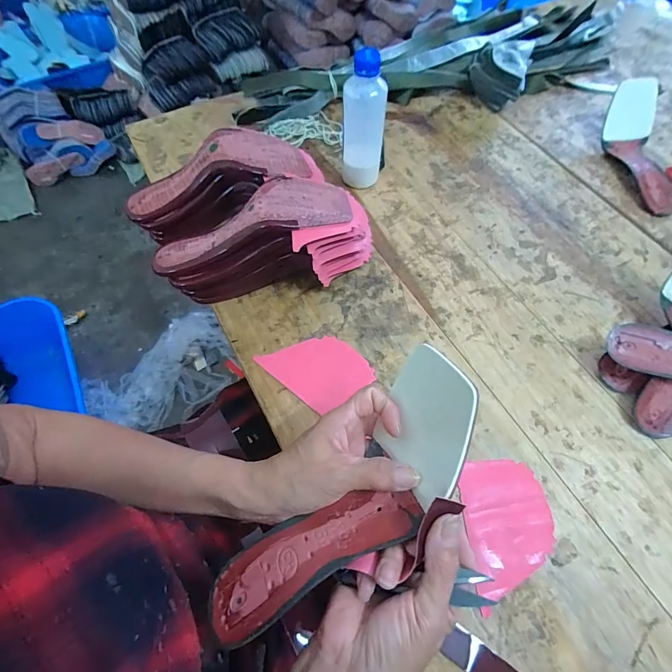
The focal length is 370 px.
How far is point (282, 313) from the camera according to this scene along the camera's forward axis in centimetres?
47.7

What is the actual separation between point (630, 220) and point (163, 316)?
123.2 cm

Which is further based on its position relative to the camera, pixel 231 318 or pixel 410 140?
pixel 410 140

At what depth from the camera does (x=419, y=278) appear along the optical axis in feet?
1.669

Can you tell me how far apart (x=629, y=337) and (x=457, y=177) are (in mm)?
343

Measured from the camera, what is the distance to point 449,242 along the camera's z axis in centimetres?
54.0

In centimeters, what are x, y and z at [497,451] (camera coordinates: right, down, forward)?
(17.5, 12.5, 40.1)

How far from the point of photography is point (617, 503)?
0.380m

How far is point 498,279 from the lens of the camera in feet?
1.671

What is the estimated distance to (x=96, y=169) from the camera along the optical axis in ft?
4.905

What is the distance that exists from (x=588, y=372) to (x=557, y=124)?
1.664 feet

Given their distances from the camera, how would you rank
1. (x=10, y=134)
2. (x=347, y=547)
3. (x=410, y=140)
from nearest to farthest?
1. (x=347, y=547)
2. (x=410, y=140)
3. (x=10, y=134)

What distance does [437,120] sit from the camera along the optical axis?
0.673 m

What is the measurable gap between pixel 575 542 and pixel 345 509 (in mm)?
259

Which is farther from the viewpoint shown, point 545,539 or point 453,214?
point 453,214

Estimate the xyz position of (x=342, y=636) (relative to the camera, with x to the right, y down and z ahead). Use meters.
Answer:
(0.004, 0.185, 0.229)

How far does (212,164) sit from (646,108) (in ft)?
2.385

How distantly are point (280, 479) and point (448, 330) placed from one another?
298 mm

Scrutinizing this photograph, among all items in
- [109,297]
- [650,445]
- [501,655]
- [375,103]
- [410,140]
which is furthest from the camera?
[109,297]

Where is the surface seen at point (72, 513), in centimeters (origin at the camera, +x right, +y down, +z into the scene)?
(-15.0, 10.1, 21.3)

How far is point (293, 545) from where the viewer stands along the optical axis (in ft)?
0.865

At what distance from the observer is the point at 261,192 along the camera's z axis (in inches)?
16.43

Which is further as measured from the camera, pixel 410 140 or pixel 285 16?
pixel 285 16
